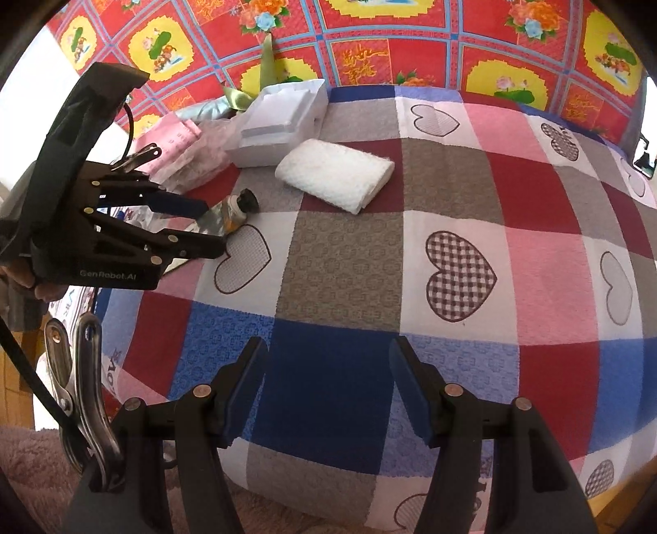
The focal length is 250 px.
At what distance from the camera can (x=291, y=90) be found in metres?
0.21

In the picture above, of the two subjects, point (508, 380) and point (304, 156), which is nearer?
point (508, 380)

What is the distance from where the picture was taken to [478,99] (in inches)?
7.58

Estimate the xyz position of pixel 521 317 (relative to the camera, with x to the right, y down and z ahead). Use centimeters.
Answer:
(11.4, 2.5, 11.6)

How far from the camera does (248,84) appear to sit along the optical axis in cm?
26.4

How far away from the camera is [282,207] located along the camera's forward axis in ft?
0.61

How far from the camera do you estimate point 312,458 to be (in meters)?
0.11

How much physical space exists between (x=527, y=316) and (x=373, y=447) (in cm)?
11.6

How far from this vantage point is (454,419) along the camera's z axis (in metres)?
0.06

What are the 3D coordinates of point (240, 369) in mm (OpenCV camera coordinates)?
(-34, 36, 88)

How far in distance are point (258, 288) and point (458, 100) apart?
0.892 feet

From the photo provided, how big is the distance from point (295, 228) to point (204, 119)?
0.715ft

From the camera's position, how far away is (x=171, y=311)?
0.578 ft

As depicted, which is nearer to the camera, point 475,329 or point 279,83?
point 475,329

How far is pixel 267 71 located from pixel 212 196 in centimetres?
17.9

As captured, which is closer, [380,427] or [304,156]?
[380,427]

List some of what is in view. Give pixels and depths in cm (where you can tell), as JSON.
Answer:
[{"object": "red floral cloth", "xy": [370, 54]}, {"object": "tube", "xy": [230, 212], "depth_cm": 18.3}]

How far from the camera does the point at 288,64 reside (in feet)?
0.75
